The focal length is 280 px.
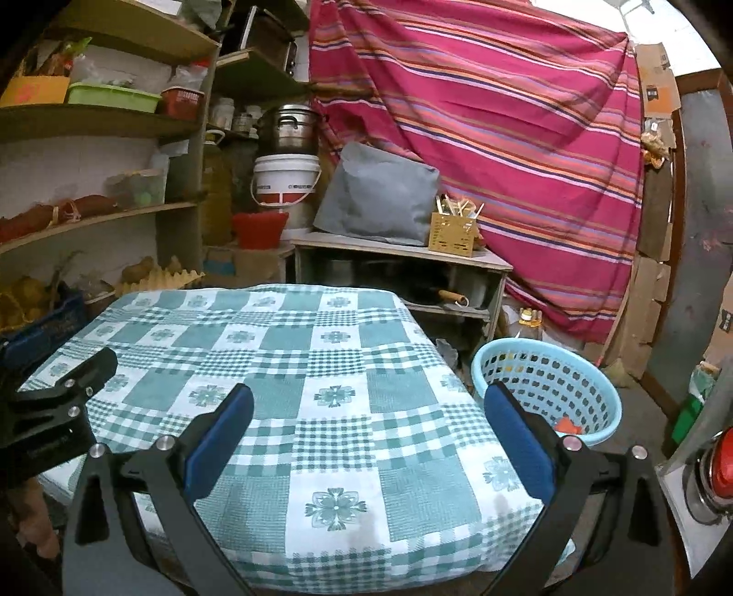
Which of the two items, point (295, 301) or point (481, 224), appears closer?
point (295, 301)

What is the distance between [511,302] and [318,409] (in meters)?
1.28

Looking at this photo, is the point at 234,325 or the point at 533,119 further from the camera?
the point at 533,119

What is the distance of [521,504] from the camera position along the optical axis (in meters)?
0.17

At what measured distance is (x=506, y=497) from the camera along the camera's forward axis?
18.3 cm

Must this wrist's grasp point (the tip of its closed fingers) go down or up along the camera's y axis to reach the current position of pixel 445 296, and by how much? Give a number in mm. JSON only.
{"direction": "up", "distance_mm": 51}

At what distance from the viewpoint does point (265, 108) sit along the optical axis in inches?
45.38

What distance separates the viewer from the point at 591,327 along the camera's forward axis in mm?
1235

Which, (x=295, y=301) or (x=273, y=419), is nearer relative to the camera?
(x=273, y=419)

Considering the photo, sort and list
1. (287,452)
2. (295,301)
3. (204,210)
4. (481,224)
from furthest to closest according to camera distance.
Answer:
(481,224) → (204,210) → (295,301) → (287,452)

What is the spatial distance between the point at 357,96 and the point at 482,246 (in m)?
0.92

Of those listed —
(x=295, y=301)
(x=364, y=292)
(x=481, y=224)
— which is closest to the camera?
(x=295, y=301)

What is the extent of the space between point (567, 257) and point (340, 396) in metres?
1.33

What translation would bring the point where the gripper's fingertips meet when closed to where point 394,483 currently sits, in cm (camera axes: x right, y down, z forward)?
(2.2, 12.4, 8.0)

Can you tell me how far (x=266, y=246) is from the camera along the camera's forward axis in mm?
969

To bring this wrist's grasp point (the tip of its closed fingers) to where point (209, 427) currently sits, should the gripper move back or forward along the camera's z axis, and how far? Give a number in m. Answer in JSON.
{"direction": "back", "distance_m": 0.056}

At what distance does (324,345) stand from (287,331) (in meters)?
0.08

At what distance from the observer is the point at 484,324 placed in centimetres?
97.7

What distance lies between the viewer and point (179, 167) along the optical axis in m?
0.78

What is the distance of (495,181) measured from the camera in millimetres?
1076

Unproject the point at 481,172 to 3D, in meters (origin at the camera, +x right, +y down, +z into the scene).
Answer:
(0.499, -0.564, 1.073)

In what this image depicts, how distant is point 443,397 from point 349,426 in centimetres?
12.0

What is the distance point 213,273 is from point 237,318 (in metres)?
0.56

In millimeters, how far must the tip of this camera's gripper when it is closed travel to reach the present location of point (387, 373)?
251

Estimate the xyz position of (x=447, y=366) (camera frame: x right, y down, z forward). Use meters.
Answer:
(0.114, 0.095, 0.387)

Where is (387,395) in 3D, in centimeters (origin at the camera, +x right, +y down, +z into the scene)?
(2.4, 11.3, 32.4)

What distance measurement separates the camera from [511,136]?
101.1 cm
